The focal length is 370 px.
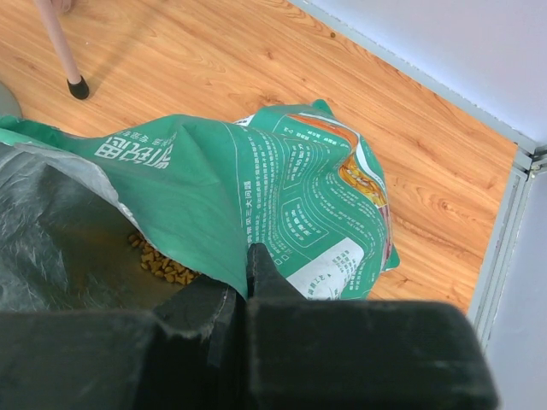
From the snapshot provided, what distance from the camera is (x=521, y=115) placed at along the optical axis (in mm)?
569

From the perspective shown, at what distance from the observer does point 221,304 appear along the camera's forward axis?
0.084m

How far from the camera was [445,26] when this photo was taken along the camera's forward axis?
19.06 inches

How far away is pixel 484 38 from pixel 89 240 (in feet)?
1.737

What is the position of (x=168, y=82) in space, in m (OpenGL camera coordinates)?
(-0.129, 0.151, -0.445)

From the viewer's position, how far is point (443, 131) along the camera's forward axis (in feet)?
1.777

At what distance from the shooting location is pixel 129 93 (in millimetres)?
430

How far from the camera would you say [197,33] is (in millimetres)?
465

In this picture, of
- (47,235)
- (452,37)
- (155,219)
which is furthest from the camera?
(452,37)

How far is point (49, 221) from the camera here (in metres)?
0.149

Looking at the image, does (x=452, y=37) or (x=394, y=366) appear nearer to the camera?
(x=394, y=366)

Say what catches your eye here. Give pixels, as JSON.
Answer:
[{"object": "teal-green bag", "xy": [263, 188]}]

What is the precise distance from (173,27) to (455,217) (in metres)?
0.460

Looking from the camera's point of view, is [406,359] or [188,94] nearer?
[406,359]

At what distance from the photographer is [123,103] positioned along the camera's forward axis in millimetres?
426

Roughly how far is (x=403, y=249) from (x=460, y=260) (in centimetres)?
8.9

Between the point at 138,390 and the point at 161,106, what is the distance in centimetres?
44.3

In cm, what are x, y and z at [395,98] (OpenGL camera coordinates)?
(17.4, 15.3, -52.9)
